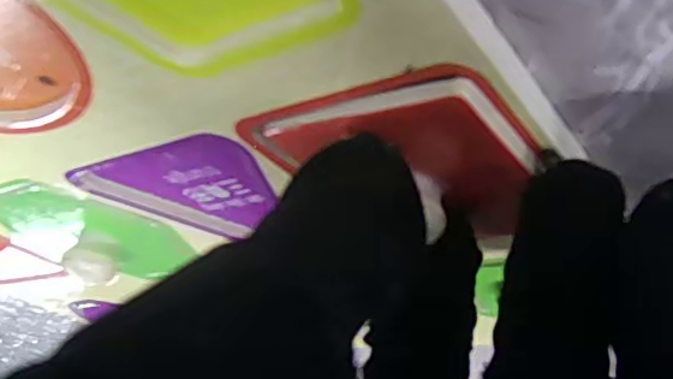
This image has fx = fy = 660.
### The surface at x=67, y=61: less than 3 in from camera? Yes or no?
No.

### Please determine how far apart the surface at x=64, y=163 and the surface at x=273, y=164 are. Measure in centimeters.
Roughly 5.0 cm in a straight line.

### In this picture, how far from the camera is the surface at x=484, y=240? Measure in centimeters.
Roughly 13.0 cm.

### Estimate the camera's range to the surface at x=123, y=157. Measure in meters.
I'd say 0.142 m.

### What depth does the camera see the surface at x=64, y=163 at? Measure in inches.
I'd estimate 6.0 in.

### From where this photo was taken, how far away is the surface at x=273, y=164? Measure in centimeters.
The depth is 12.9 cm.

